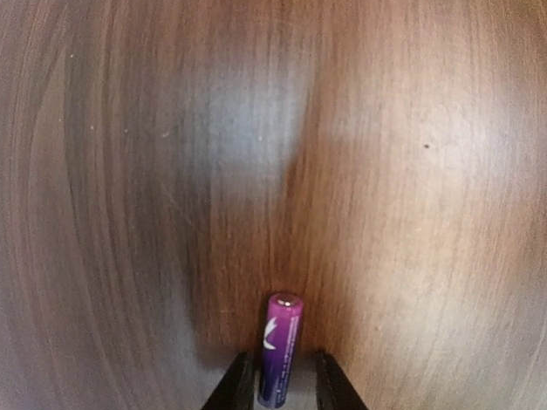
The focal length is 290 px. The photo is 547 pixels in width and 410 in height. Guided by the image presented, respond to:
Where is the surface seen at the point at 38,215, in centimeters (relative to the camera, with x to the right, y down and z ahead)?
(-10.1, 0.4, 9.9)

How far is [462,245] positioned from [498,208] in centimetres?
1.9

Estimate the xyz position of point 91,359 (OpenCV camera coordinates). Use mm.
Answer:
(-86, 71, 106)

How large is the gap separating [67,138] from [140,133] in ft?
0.116

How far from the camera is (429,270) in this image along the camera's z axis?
0.278 ft

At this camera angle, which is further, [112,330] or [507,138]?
[112,330]

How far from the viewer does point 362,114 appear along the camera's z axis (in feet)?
0.267

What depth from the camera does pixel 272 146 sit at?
8.5 cm

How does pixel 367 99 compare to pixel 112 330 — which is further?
pixel 112 330

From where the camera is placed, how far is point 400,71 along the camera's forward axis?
0.078 meters

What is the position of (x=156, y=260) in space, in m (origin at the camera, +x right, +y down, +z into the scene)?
(-0.040, 0.019, 0.094)

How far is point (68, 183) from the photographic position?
0.095m

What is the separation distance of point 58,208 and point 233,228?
75mm

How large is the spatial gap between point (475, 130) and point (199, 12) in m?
0.099

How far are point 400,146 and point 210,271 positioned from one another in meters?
0.071

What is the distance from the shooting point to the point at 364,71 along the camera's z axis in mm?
79

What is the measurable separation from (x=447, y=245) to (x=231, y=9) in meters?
0.104

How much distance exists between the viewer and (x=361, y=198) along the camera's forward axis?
3.32 inches

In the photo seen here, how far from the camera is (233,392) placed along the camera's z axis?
66mm

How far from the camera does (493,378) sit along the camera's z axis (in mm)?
87
